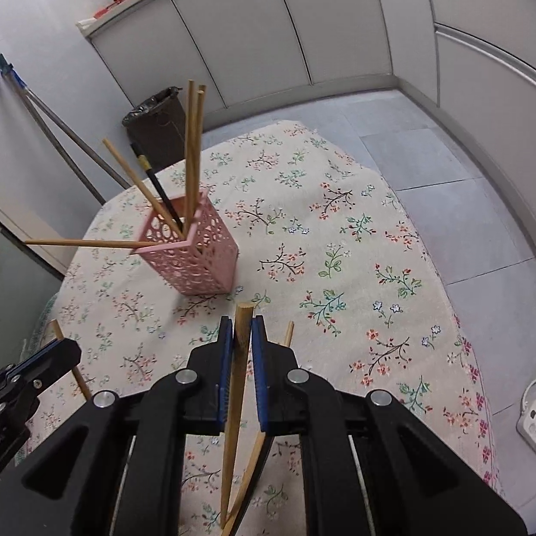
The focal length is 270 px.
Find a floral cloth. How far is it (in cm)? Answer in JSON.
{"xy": [334, 258], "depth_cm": 28.4}
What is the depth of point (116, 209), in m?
0.516
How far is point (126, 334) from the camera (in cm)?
32.8
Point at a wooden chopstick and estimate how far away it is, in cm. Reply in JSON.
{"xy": [147, 193], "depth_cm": 28.7}
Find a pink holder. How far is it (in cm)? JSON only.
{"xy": [200, 264], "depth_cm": 26.4}
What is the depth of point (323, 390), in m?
0.072
